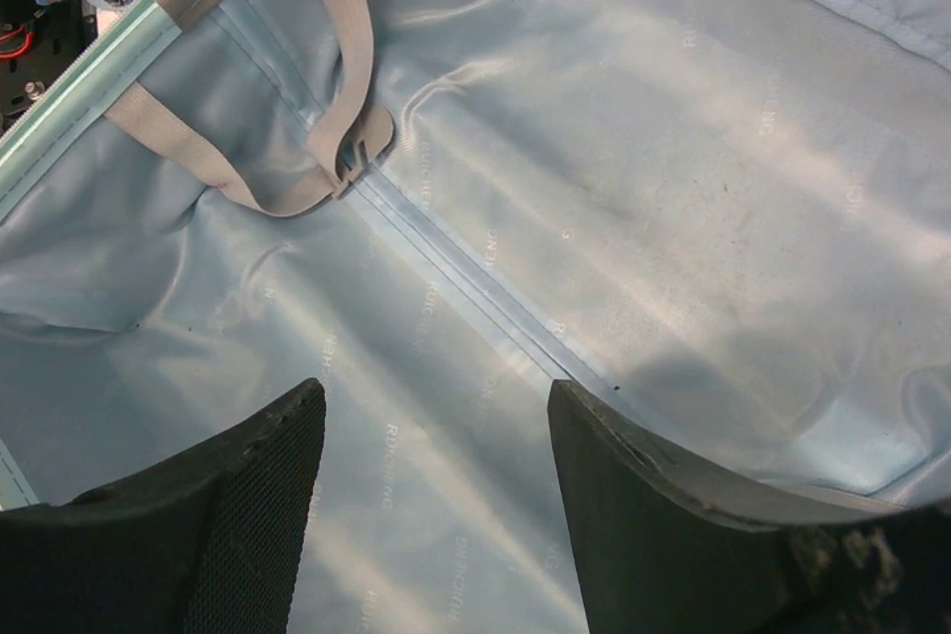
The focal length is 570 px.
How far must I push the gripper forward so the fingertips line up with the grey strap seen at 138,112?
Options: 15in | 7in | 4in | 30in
7in
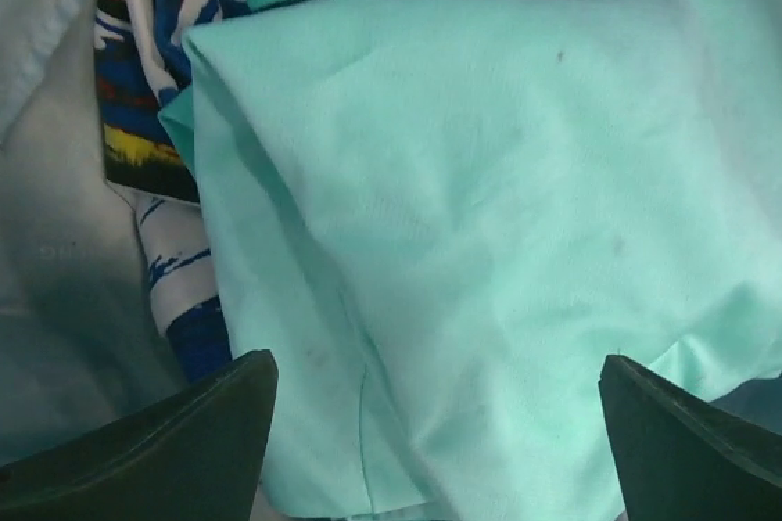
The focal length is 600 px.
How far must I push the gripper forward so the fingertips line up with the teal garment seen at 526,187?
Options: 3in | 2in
2in
